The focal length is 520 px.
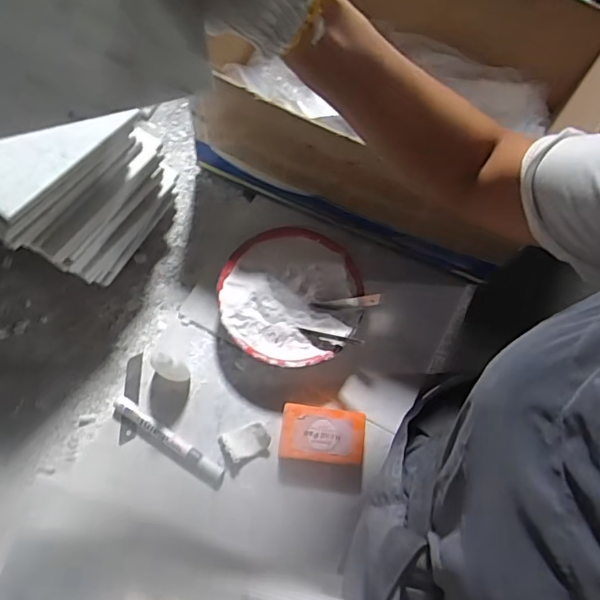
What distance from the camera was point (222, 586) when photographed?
460 mm

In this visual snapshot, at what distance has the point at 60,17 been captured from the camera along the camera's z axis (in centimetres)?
27.9

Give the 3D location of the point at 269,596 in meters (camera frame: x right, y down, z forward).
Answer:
(-0.027, 0.267, 0.467)

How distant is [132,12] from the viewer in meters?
0.303

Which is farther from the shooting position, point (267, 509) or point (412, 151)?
point (267, 509)

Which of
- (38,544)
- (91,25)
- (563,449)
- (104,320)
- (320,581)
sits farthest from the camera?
(104,320)

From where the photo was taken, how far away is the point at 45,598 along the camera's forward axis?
1.431 feet

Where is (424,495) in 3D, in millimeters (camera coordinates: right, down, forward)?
(106, 167, 444)

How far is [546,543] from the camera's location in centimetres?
22.3

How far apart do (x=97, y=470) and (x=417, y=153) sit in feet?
1.539

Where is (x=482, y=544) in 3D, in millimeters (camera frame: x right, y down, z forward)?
(89, 120, 253)

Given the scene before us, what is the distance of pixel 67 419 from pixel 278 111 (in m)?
0.415

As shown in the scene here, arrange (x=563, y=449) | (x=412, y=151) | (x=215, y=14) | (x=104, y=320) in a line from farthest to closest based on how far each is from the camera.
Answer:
(x=104, y=320) > (x=412, y=151) > (x=215, y=14) > (x=563, y=449)

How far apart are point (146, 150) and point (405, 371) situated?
0.399 meters

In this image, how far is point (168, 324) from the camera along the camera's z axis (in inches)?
24.58

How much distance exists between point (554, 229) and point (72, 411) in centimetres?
53.1

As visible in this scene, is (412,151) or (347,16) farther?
(412,151)

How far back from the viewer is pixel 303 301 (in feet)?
2.000

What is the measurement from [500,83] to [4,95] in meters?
0.621

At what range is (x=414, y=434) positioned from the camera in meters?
0.491

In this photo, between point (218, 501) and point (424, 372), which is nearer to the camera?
point (218, 501)

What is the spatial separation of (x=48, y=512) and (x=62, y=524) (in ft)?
0.061

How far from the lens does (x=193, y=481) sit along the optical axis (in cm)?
57.4
